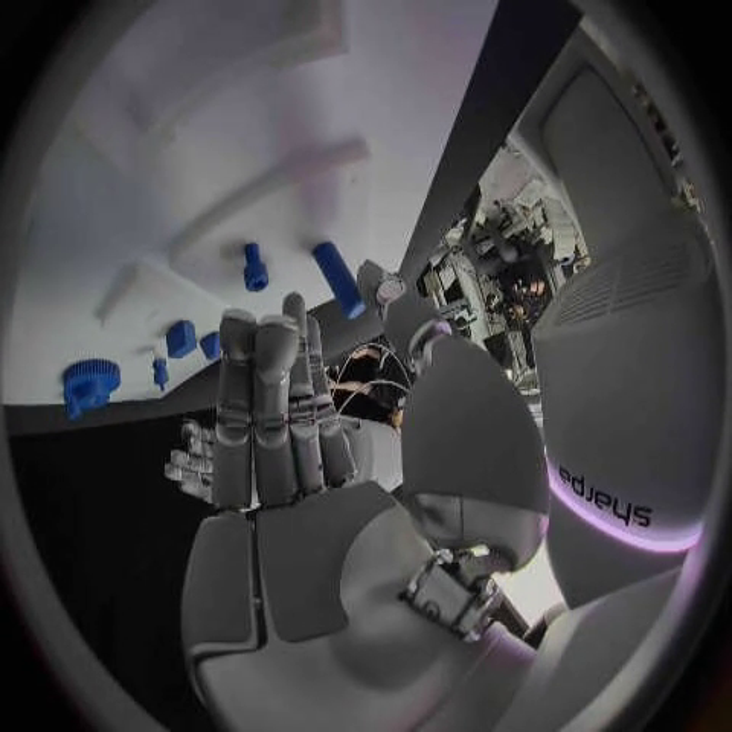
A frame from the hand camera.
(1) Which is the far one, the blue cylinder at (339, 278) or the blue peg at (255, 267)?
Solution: the blue cylinder
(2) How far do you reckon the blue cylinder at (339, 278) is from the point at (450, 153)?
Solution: 9.9 centimeters
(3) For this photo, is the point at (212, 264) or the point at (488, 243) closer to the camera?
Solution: the point at (212, 264)
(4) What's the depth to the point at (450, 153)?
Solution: 9.7 centimeters
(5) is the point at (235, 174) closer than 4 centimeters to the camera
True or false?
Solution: false
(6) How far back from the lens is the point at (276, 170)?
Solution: 6.9 centimeters
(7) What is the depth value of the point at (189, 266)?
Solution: 8.2 centimeters
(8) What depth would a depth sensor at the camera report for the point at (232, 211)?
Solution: 7.3 centimeters
